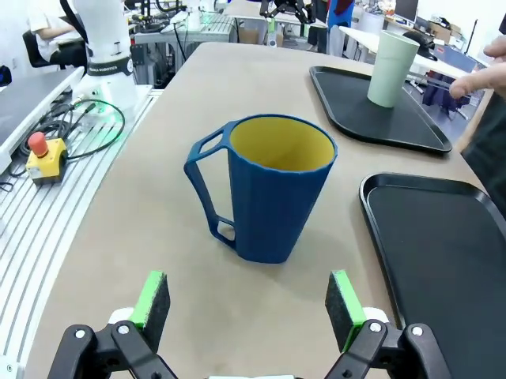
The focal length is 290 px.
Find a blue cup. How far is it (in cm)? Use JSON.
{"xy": [273, 197], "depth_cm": 18.7}
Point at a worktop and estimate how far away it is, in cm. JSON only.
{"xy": [142, 197], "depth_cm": 30.5}
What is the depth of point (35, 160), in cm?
45.3
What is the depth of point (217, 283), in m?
0.240
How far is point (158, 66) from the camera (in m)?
2.075
